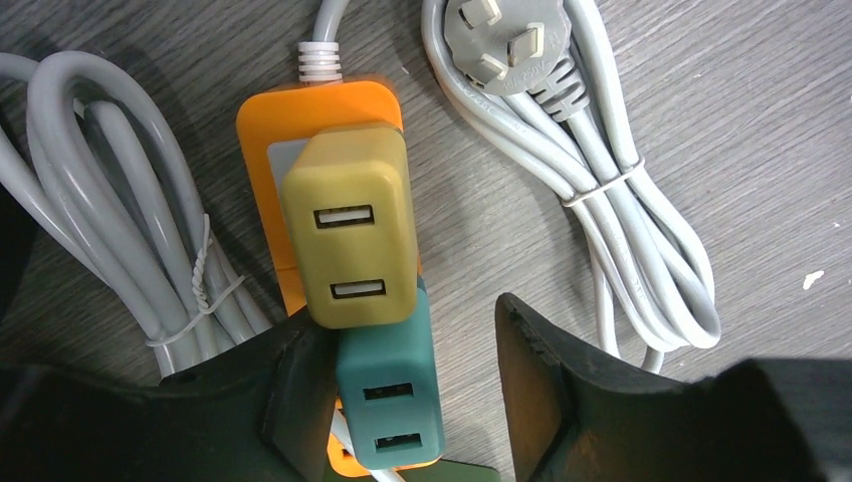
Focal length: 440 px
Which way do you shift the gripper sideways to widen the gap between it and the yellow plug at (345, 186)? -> right
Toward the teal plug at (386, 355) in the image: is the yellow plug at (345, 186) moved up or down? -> down
